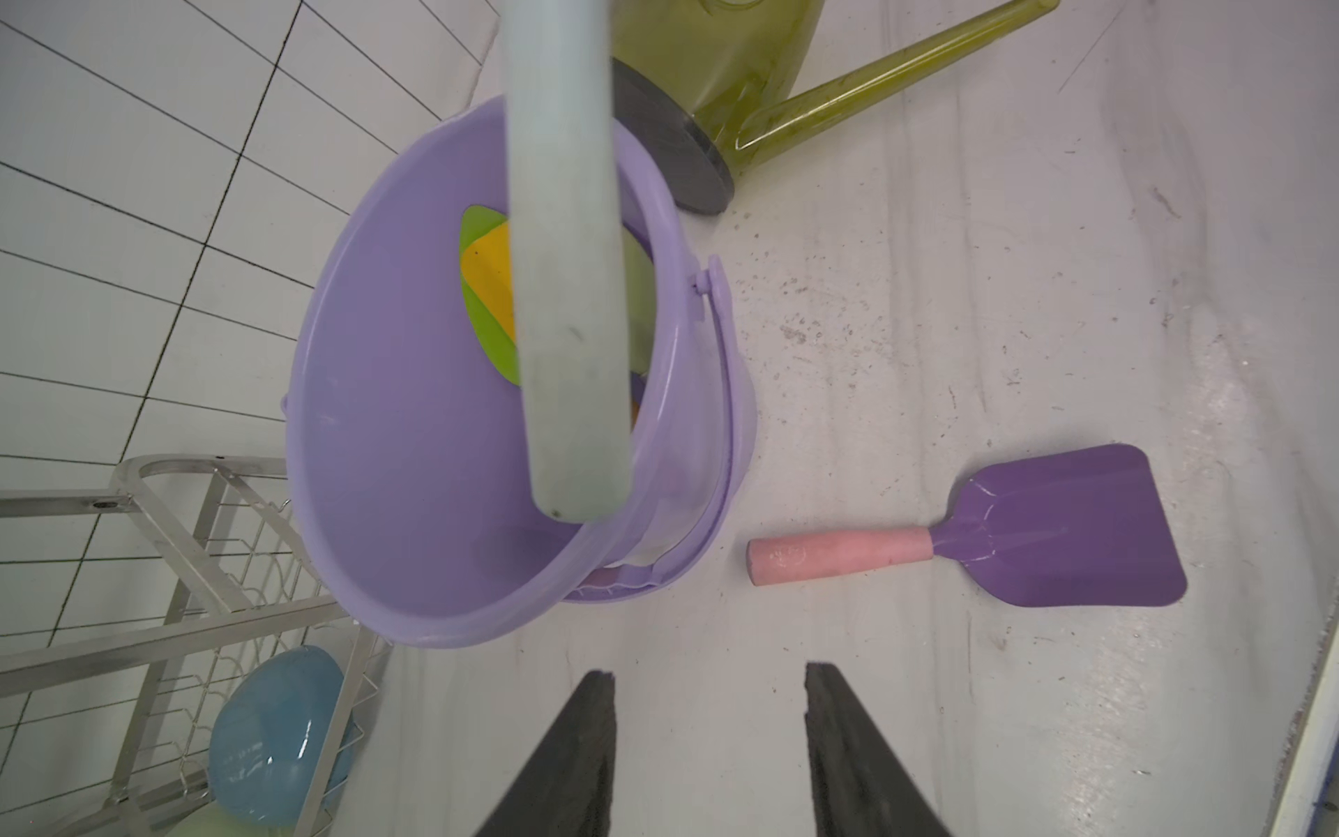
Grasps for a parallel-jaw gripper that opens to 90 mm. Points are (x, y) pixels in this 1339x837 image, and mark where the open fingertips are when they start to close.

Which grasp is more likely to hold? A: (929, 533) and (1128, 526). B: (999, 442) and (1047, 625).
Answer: B

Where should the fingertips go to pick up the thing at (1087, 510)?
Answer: [[998, 442], [1022, 624]]

